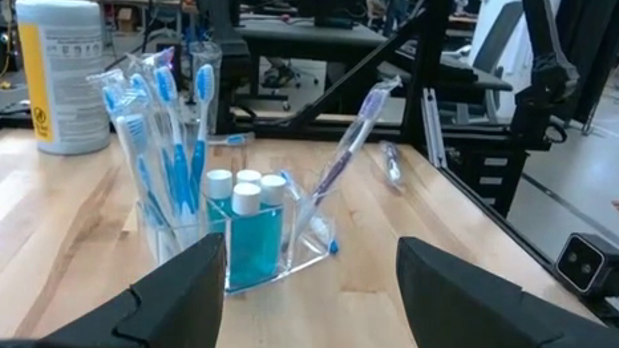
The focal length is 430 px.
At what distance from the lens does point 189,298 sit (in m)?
0.074

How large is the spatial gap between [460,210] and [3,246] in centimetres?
53.8

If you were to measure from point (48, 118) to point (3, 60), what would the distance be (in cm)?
382.0

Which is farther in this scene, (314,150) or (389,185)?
(314,150)

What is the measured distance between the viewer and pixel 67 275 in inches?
14.95

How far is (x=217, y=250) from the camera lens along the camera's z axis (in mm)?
95

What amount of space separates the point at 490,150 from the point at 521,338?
917 millimetres

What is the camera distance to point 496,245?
52.1cm

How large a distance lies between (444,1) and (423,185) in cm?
32.1

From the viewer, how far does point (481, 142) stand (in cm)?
89.9

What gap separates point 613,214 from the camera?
242.1 centimetres

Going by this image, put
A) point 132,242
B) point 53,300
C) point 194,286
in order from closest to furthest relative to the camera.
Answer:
1. point 194,286
2. point 53,300
3. point 132,242

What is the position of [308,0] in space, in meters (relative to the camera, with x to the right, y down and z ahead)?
(-0.004, -0.452, 1.127)

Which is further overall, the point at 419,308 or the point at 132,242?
the point at 132,242

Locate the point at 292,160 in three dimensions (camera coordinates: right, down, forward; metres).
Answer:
(-0.029, -0.023, 0.723)

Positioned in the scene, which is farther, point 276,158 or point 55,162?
point 276,158

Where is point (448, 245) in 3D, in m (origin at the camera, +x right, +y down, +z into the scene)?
(0.157, 0.081, 0.506)

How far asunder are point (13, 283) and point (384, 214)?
410mm

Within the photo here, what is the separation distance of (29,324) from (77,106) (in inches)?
14.81

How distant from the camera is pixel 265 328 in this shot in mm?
355

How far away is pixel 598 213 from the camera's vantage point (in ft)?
7.892

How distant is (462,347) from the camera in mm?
79

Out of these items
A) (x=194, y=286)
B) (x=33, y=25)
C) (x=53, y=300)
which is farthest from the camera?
(x=33, y=25)
